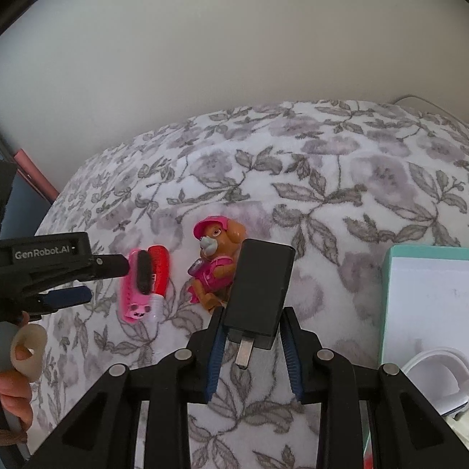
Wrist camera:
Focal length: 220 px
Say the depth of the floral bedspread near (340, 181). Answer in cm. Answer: 20
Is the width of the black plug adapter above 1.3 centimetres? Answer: Yep.
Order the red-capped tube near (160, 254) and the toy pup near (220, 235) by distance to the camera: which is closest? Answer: toy pup
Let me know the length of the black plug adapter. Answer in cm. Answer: 6
